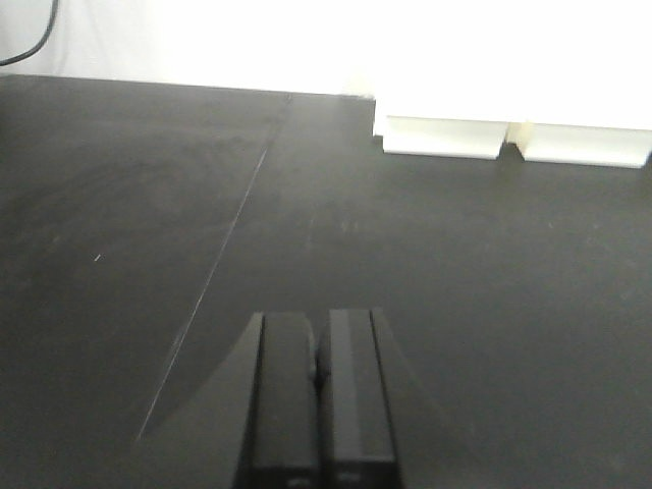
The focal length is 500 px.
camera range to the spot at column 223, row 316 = 14 inches
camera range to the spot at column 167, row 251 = 16 inches
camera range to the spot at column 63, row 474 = 10 inches
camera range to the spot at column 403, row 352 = 13 inches
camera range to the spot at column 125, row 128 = 24 inches
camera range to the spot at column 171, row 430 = 3 inches
